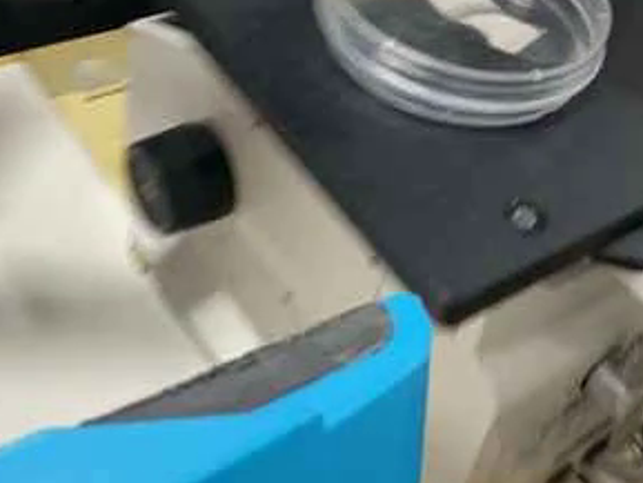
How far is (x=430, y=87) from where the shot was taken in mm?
264

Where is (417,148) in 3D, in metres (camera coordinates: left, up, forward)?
(-0.025, 0.025, 0.261)

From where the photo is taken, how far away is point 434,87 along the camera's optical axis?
0.264 meters

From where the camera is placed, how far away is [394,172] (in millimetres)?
254

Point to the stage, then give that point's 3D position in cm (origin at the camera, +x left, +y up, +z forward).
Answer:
(365, 185), at (-1.1, 1.4, 25.1)

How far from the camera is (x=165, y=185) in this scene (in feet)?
1.048

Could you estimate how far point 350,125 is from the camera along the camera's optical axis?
0.265 meters

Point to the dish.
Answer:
(461,30)

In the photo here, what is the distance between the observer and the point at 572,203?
25.2cm

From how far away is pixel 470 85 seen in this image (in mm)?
263

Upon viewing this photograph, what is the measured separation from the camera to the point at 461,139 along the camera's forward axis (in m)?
0.265

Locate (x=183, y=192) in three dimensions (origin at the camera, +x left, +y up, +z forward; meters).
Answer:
(0.043, 0.016, 0.321)
